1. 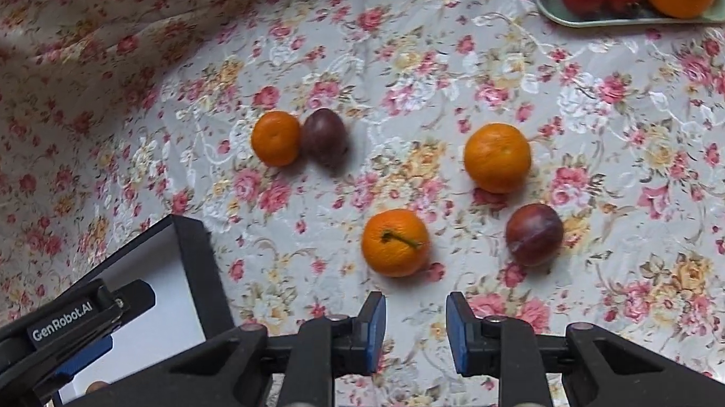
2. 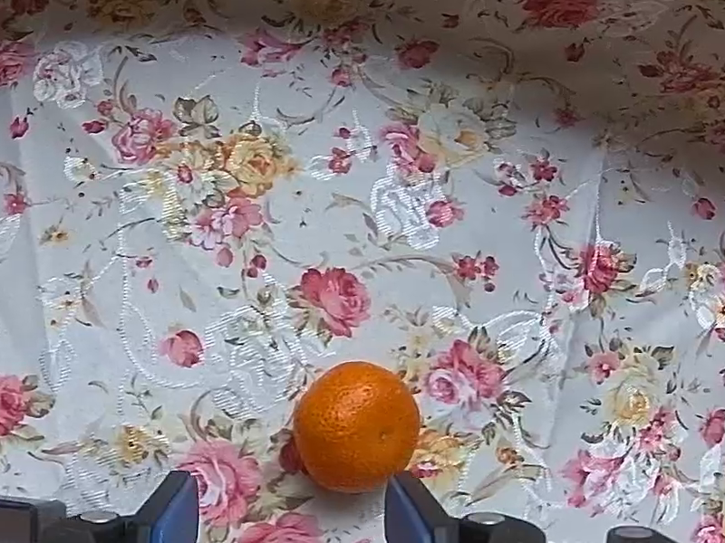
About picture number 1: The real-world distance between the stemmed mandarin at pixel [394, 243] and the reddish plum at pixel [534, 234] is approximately 7.9cm.
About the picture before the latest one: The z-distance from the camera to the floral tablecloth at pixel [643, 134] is 23.2cm.
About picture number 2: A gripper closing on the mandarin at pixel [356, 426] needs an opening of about 3.9cm.
